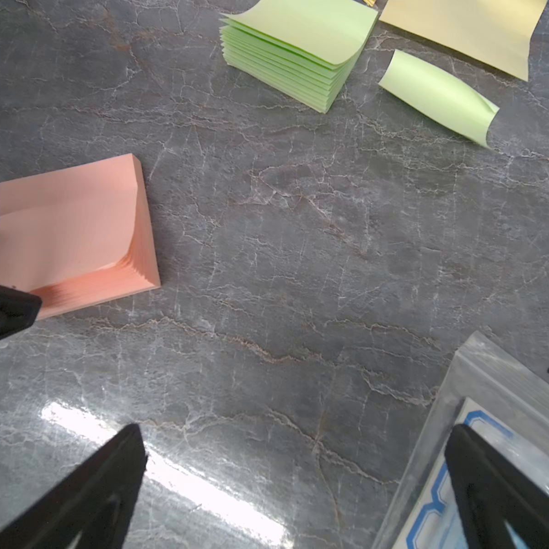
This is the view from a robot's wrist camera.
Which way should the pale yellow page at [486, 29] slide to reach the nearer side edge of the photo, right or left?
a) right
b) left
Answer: a
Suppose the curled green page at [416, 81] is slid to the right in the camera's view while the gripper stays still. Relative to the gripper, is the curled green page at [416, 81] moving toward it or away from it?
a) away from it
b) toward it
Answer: a
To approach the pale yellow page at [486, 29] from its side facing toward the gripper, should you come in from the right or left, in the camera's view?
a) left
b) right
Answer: a
